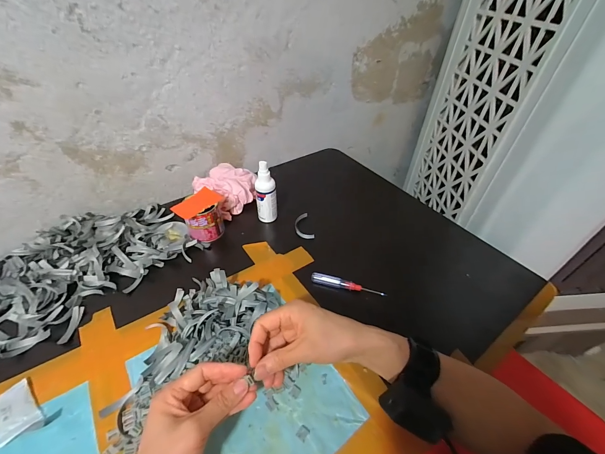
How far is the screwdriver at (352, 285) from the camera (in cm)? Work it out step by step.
Edges: (311, 277), (386, 294)
Physical size across the view ≈ 12.6 cm
Size in the image = √((386 - 311)² + (294 - 277)²) = 77 px
Focal length ≈ 280 px
Depth = focal length × physical size / size in the image = 280 × 12.6 / 77 = 45.8 cm
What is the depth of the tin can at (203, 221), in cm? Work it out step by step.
Edges: (189, 233), (222, 219)
Physical size across the view ≈ 6.8 cm
Size in the image = √((222 - 189)² + (233 - 219)²) = 36 px
Depth = focal length × physical size / size in the image = 280 × 6.8 / 36 = 52.9 cm
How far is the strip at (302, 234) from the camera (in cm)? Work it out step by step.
Edges: (301, 214), (309, 239)
Physical size across the view ≈ 5.4 cm
Size in the image = √((309 - 301)² + (239 - 214)²) = 26 px
Depth = focal length × physical size / size in the image = 280 × 5.4 / 26 = 58.2 cm
